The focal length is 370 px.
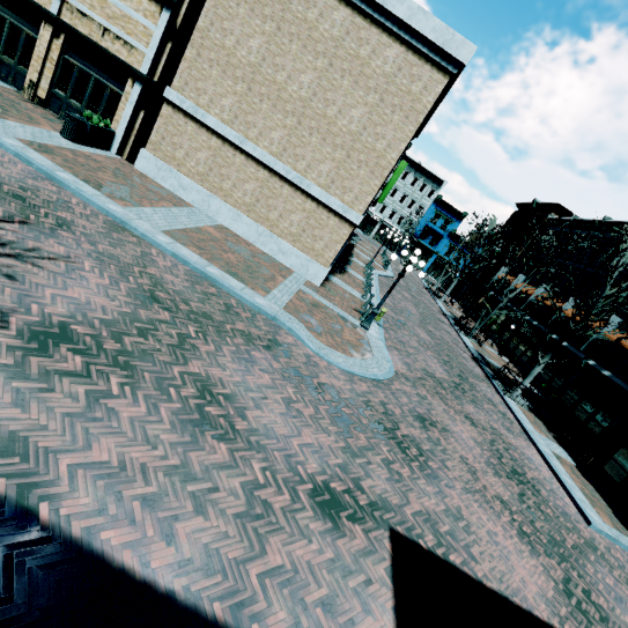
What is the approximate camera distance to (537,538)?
335 inches

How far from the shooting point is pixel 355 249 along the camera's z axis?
35.8 m

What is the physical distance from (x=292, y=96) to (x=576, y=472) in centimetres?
1856

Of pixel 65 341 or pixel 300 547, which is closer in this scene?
pixel 300 547

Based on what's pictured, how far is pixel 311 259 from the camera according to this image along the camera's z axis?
1604 cm

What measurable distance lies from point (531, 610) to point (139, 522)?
268 inches

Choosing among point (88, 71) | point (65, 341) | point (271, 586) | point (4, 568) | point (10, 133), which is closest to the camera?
point (4, 568)

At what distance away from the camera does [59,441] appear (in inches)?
174

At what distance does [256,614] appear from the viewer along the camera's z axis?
3953mm

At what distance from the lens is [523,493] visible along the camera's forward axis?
10219 mm

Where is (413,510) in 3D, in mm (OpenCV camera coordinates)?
(1890, 3722, 6892)

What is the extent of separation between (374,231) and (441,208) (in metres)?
11.1

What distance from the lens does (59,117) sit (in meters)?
16.2

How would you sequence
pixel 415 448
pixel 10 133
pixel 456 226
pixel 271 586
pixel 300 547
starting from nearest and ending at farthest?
pixel 271 586, pixel 300 547, pixel 415 448, pixel 10 133, pixel 456 226

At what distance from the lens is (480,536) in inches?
290

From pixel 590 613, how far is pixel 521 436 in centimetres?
806

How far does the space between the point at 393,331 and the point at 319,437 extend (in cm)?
1113

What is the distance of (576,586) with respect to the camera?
7698 mm

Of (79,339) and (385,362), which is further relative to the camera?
(385,362)

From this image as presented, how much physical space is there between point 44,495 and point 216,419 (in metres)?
2.55

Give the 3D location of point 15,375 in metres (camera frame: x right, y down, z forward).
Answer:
(-3.80, 0.79, 4.86)

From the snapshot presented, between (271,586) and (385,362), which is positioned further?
(385,362)

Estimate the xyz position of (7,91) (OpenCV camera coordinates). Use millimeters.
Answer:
(-12064, -8751, 15138)
